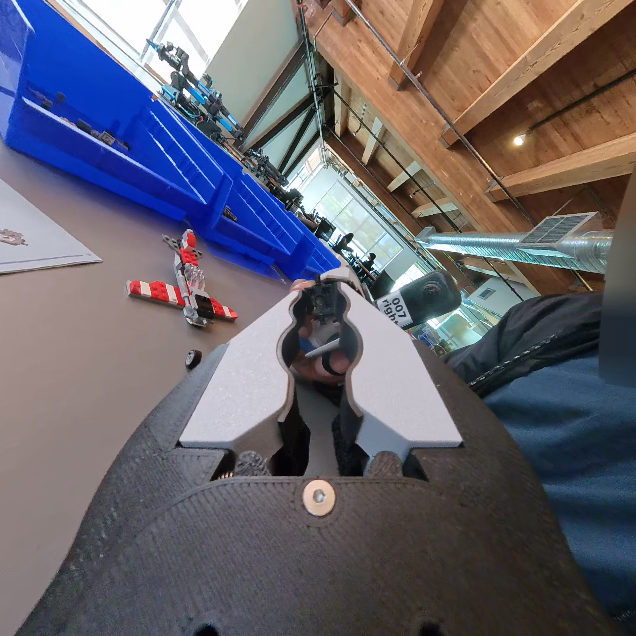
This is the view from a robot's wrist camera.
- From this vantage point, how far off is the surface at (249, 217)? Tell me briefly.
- The surface at (249, 217) is at a depth of 63.7 centimetres.
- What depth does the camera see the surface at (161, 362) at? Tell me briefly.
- From the lens, the surface at (161, 362) is about 20.0 centimetres away.
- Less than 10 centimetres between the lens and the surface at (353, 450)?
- No
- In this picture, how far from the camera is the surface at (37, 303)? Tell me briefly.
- From the lens, the surface at (37, 303) is about 16.6 centimetres away.
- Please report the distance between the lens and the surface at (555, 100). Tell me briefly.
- In this image, the depth of the surface at (555, 100) is roughly 278.9 centimetres.
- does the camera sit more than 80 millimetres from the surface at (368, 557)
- No
